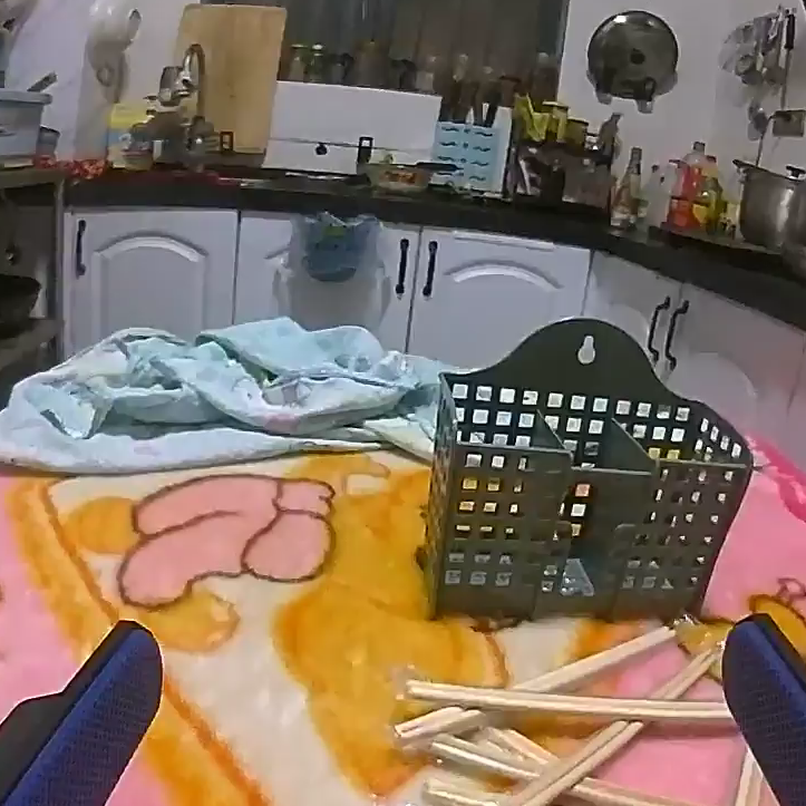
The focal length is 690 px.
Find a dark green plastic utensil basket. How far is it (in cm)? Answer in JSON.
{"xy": [584, 493], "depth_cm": 37.0}
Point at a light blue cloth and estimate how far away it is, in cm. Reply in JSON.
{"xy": [268, 387], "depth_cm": 61.9}
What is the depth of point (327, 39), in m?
1.90
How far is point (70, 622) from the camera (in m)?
0.33
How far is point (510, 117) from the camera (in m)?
1.94
